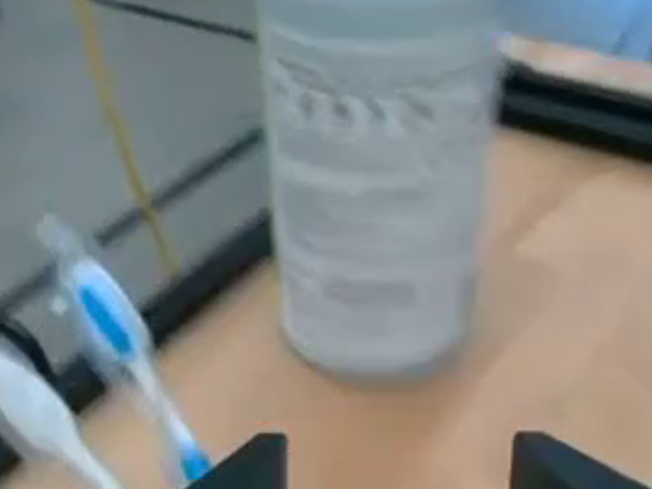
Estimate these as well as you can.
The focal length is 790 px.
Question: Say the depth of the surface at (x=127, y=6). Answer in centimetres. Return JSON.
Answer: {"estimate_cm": 340.6}

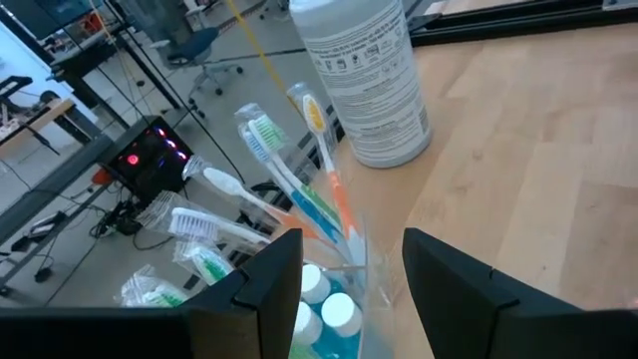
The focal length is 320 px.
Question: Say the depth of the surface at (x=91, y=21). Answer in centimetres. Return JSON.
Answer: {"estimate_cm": 246.2}

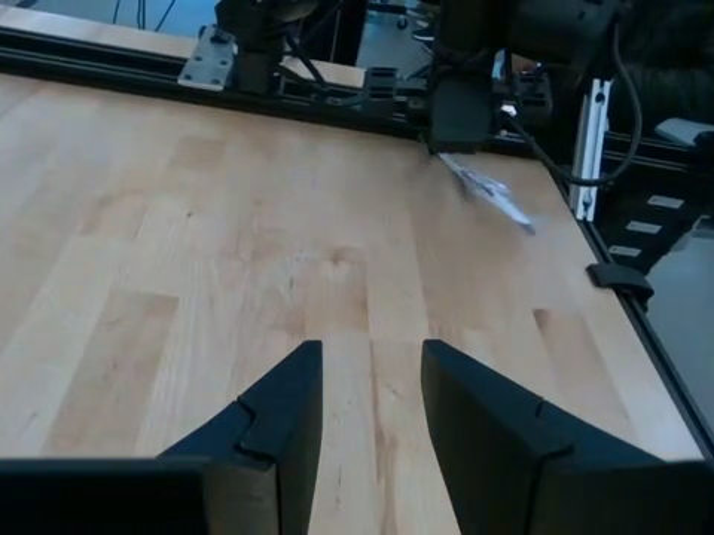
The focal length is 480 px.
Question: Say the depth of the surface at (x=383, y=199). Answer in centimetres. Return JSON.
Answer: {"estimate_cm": 47.2}

